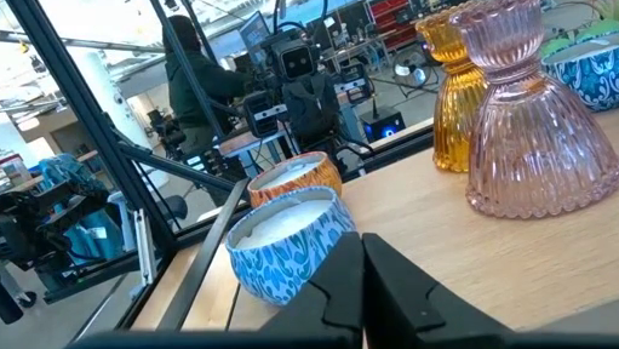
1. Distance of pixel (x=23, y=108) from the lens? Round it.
379 centimeters
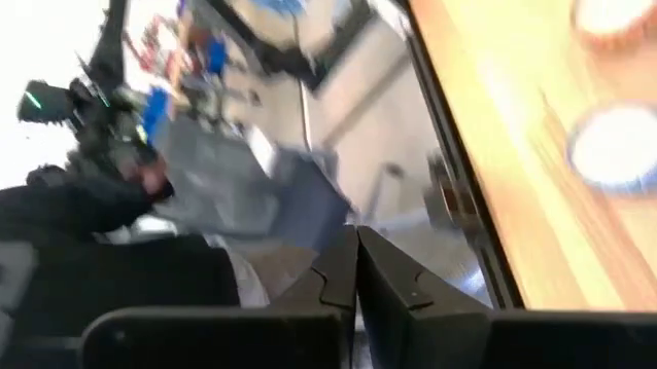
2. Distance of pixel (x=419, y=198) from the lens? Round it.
156 centimeters
